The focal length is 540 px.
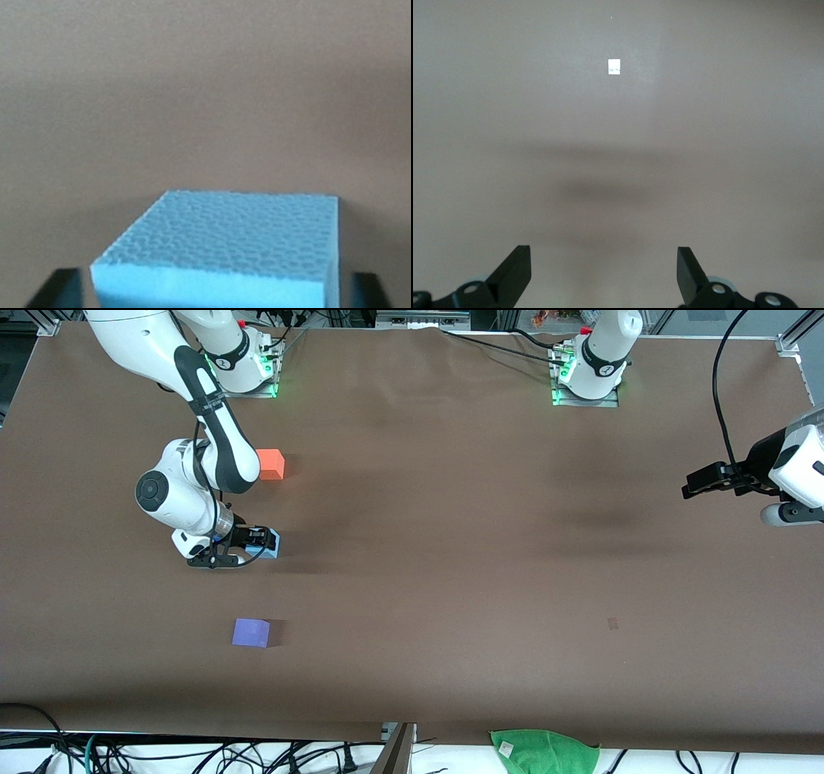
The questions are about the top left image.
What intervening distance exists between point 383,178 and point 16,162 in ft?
0.431

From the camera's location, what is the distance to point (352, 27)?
0.534 feet

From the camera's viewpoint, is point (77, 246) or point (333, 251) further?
point (77, 246)

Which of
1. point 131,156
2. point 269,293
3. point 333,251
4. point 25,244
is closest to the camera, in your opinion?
point 269,293

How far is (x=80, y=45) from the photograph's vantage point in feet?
0.619

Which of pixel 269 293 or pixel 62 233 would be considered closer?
pixel 269 293

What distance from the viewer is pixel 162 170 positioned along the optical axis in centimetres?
19.3

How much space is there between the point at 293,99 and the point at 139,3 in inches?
2.37

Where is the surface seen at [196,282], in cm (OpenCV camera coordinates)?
(-0.2, 3.1, 13.7)

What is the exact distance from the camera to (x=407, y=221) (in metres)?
0.174

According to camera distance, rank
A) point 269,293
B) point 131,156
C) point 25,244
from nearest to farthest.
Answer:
1. point 269,293
2. point 131,156
3. point 25,244

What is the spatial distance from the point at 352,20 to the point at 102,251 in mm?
121

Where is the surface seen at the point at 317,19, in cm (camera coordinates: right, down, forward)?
(3.5, -4.2, 16.5)

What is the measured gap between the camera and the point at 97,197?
0.202 m

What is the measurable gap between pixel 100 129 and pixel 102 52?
27 millimetres

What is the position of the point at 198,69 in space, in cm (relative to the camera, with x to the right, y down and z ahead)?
(-0.2, -2.8, 18.0)

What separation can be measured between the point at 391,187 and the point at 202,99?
0.224ft

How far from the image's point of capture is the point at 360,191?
17.6cm

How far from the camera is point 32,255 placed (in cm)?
21.6

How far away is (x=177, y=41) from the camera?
0.179m

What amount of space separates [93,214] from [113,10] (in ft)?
0.242

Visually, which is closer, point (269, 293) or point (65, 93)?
point (269, 293)

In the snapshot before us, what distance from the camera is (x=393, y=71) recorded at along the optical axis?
0.534ft
